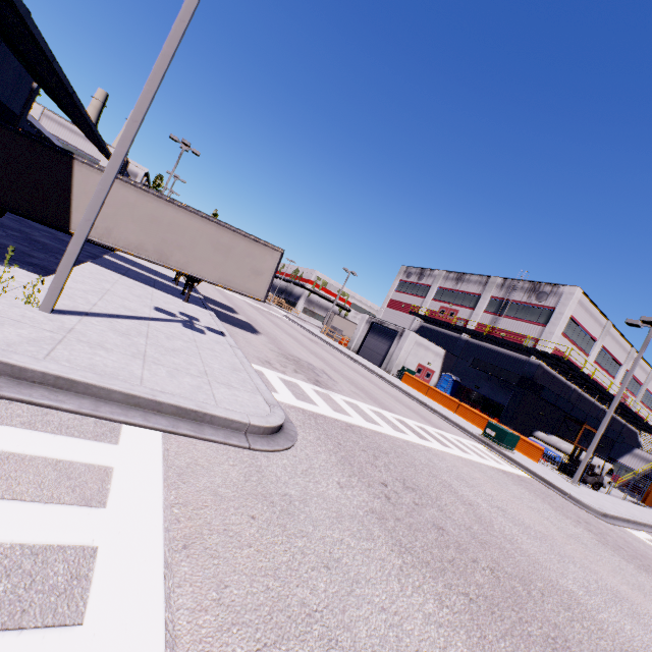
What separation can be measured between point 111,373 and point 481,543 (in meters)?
7.12

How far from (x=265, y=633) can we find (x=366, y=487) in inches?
145

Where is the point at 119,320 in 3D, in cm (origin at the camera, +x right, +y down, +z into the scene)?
(-489, -13, 773)

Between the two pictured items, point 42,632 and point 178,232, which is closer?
point 42,632

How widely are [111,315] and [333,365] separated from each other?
1460 cm

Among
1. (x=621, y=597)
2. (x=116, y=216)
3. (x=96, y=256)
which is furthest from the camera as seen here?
(x=96, y=256)

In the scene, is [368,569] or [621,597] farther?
[621,597]

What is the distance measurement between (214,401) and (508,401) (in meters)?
31.7

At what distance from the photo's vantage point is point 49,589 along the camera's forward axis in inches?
87.0

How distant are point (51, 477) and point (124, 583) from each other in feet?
4.31

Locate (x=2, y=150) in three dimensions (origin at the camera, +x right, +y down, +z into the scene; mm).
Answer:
(-11054, -6005, 11141)

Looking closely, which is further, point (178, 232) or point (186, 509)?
point (178, 232)

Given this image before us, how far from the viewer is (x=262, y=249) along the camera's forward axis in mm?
15812

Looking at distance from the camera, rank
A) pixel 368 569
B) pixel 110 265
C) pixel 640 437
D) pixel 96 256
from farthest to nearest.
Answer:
pixel 640 437 → pixel 96 256 → pixel 110 265 → pixel 368 569

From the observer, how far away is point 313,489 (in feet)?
16.7

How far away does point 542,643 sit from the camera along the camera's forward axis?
4145 mm

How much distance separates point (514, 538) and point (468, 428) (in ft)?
46.5

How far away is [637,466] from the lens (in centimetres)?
3944

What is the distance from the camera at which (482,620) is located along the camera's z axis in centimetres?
401

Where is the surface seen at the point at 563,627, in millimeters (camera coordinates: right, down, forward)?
(3452, 4368, 4730)

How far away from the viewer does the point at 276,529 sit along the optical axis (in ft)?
12.6

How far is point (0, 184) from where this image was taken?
37.1ft

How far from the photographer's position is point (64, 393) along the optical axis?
4277mm
